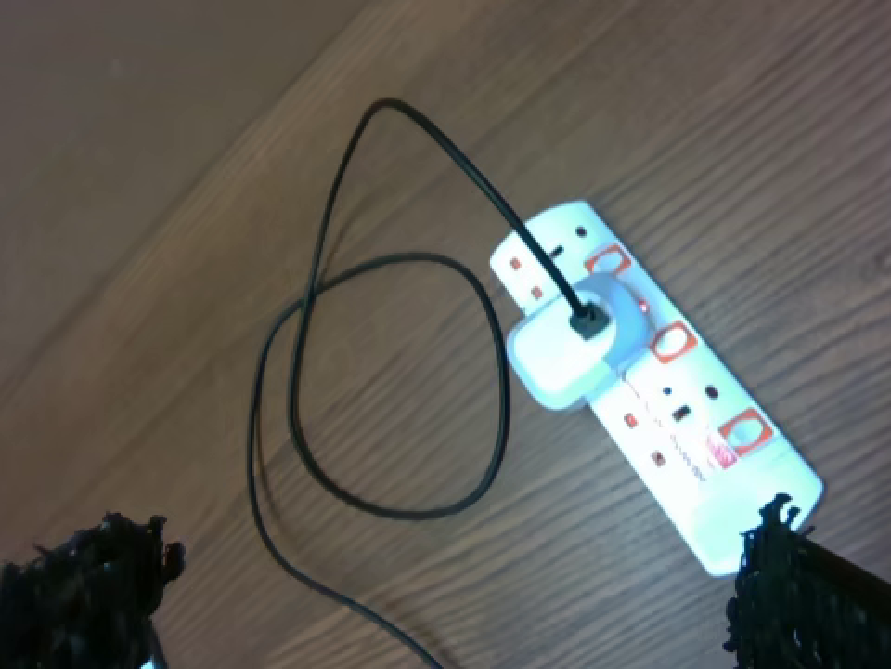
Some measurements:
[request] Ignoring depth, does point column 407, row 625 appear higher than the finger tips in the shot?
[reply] No.
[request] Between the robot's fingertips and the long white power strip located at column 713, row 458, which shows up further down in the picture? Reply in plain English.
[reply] In the picture, the robot's fingertips appear further down.
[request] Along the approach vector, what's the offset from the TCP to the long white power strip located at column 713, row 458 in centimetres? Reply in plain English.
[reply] About 16.0 cm along the axis.
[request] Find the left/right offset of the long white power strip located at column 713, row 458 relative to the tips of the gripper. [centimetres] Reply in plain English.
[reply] That's 12.0 cm right.
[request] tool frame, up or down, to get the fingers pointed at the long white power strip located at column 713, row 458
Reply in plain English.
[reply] It's down.
